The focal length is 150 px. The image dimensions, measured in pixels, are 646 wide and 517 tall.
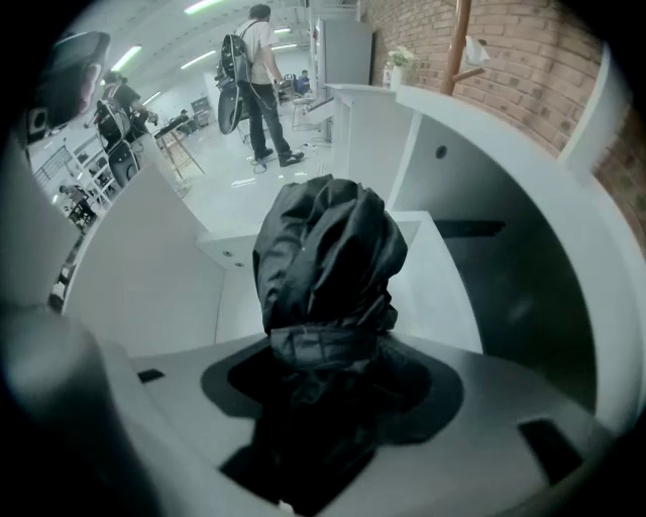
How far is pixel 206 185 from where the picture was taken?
1.406 meters

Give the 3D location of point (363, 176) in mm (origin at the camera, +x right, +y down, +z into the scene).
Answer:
(200, -431, 737)

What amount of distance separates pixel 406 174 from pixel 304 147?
6.643ft

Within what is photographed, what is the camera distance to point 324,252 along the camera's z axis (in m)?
0.085

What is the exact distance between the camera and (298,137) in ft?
6.119

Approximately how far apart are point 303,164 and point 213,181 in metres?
1.080

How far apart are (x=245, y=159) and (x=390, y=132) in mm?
1884

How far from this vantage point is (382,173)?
0.719 m

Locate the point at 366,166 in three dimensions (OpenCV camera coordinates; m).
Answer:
(0.206, -0.462, 0.687)

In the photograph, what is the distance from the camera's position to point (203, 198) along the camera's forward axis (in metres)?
1.278

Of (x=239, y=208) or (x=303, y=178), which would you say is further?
(x=303, y=178)

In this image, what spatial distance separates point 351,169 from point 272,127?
1138 mm

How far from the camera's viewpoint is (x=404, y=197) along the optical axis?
0.540 feet

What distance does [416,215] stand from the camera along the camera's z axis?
0.164 m

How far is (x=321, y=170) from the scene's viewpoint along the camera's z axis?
1.374 meters

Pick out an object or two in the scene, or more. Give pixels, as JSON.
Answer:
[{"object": "white drawer walls", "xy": [151, 263]}]
